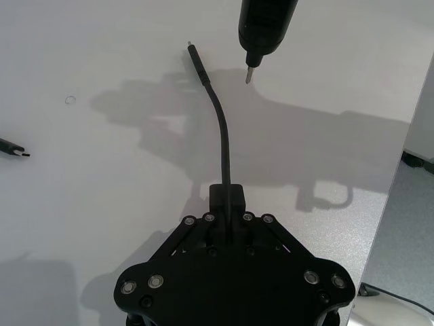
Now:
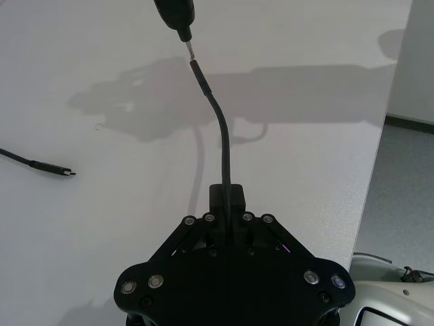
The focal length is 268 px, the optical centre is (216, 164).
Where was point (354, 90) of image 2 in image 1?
[375, 112]
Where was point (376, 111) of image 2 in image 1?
[395, 140]
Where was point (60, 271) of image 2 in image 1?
out of view
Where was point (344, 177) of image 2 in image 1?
[354, 209]
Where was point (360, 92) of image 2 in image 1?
[381, 115]
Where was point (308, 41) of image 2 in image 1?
[333, 46]
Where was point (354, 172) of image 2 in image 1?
[366, 205]
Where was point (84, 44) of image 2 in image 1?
out of view
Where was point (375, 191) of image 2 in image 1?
hidden
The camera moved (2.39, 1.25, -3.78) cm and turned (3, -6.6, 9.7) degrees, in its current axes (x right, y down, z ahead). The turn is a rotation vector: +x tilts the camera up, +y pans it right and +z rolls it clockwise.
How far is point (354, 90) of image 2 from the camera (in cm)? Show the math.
Match in image 1: (375, 112)
Lens distortion: small
With the camera's turn undone = (375, 112) rotated by (-3, 6.6, -9.7) degrees = (407, 93)
Parallax in x = 407 - 354 = 53 px
Pixels from centre = 407 - 216 = 191 px
Depth = (focal length * move right - pixels from centre * move ahead) / parallax = (268 * 2.39 - 191 * (-3.78)) / 53 = (640.52 - (-721.98)) / 53 = 1362.5 / 53 = 25.7 cm
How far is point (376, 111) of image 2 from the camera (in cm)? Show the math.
Match in image 1: (395, 140)
Lens distortion: small
With the camera's turn undone = (395, 140) rotated by (-3, 6.6, -9.7) degrees = (436, 118)
Parallax in x = 436 - 376 = 60 px
Pixels from centre = 436 - 216 = 220 px
Depth = (focal length * move right - pixels from centre * move ahead) / parallax = (268 * 2.39 - 220 * (-3.78)) / 60 = (640.52 - (-831.6)) / 60 = 1472.12 / 60 = 24.5 cm
